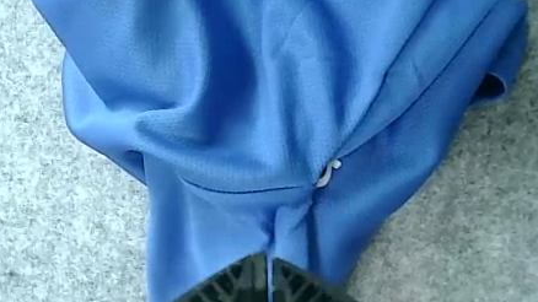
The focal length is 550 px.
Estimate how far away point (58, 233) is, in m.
0.280
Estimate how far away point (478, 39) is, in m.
0.174
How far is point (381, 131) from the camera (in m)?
0.186
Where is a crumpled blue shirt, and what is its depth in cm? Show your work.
Pixel: (278, 64)
Edge pixels: (63, 95), (505, 95)
Size in the image = 505 − 63 = 442 px
True size ≈ 16.2 cm
Depth = focal length × true size / size in the image = 550 × 16.2 / 442 = 20.2 cm
